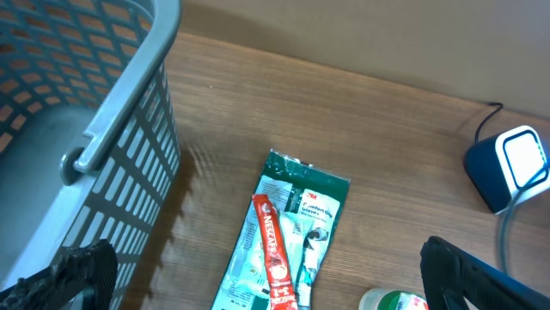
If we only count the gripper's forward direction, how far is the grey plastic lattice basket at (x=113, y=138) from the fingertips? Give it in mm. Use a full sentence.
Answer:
The forward distance from the fingertips along the gripper's axis to the grey plastic lattice basket at (x=113, y=138) is 84 mm.
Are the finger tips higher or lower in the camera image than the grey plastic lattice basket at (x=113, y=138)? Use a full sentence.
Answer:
In the camera image, the finger tips appear lower than the grey plastic lattice basket at (x=113, y=138).
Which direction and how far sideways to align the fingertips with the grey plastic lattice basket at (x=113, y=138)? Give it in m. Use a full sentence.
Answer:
Centering the tool tip on the grey plastic lattice basket at (x=113, y=138) calls for a sideways translation of 0.097 m left.
